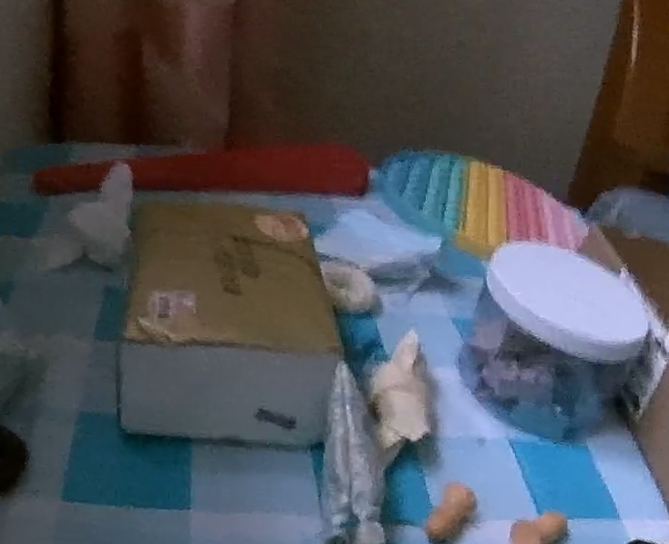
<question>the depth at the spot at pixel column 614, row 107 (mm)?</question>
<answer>1166 mm, roughly.</answer>
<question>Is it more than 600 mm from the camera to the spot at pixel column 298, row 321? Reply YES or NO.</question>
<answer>NO.</answer>
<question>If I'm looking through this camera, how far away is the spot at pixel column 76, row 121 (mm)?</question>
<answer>Looks like 691 mm.</answer>
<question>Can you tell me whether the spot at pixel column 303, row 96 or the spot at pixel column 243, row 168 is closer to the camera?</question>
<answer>Looks like the spot at pixel column 243, row 168.</answer>
